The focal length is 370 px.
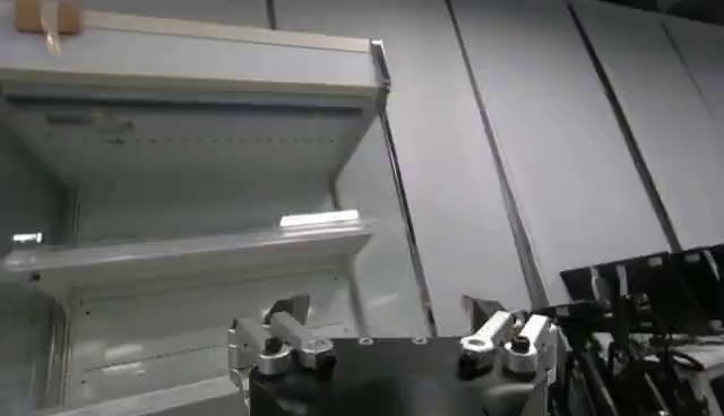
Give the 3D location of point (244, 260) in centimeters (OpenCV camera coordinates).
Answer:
(-37.0, 15.0, 116.9)

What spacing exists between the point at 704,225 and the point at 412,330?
2679 millimetres

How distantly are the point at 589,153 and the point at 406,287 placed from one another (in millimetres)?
2022

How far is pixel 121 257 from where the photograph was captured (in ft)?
2.93

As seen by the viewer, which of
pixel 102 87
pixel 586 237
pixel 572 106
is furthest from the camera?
pixel 572 106

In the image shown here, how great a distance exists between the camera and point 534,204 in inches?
84.09

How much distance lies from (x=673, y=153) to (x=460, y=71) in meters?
1.75

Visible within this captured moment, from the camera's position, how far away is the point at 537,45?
2.54 meters

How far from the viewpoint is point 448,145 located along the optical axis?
2032mm

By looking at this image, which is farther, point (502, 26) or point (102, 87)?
point (502, 26)

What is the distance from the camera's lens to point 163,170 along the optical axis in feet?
4.14

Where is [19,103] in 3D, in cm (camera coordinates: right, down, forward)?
(-80.9, -25.8, 87.5)

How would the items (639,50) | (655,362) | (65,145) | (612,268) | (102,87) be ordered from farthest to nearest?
(639,50), (612,268), (655,362), (65,145), (102,87)

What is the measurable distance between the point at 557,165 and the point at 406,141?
3.340 ft

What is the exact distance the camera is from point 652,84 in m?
2.83

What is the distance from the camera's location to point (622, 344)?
1378mm

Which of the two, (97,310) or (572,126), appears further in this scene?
(572,126)

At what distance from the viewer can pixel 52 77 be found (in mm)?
806

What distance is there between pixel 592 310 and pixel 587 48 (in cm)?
224.6

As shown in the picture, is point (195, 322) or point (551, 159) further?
point (551, 159)

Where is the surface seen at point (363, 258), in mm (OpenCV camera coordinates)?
(2, 154, 1268)

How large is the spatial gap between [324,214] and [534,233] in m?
1.27

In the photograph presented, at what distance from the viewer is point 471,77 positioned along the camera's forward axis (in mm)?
2251
